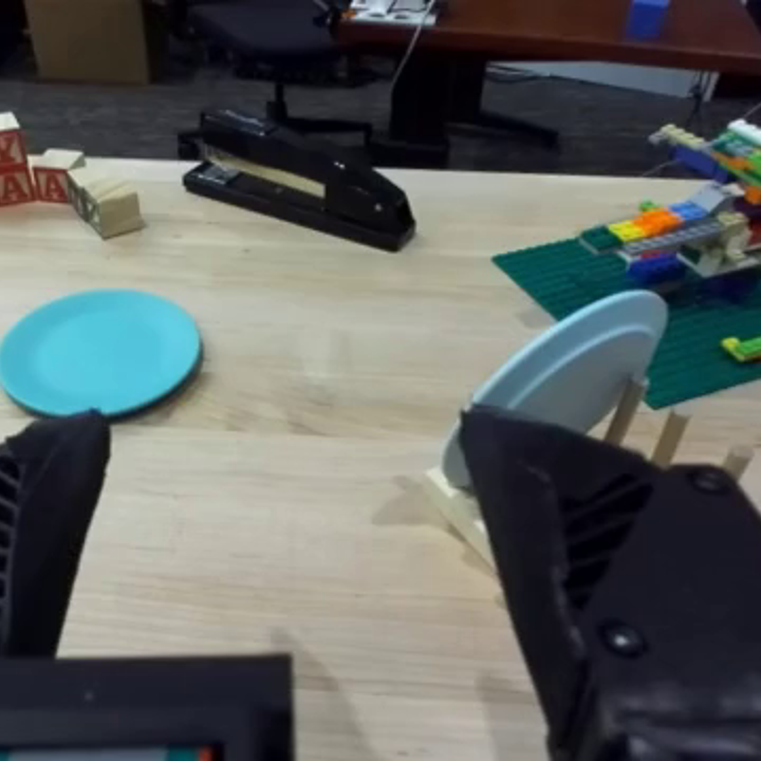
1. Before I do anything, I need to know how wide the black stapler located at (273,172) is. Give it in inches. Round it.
2
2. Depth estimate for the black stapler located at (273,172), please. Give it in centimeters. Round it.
56
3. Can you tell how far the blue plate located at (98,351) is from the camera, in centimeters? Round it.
45
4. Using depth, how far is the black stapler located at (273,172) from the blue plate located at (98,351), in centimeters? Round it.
20
